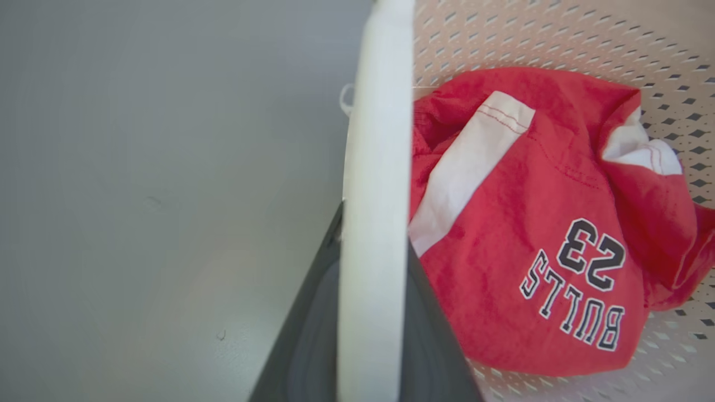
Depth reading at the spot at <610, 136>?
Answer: About 5.9 in.
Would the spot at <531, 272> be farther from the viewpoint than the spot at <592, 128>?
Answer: No.
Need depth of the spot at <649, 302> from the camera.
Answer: About 5.9 in.
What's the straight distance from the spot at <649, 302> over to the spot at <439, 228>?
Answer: About 5.4 in.
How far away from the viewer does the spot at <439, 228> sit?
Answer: About 5.6 in.
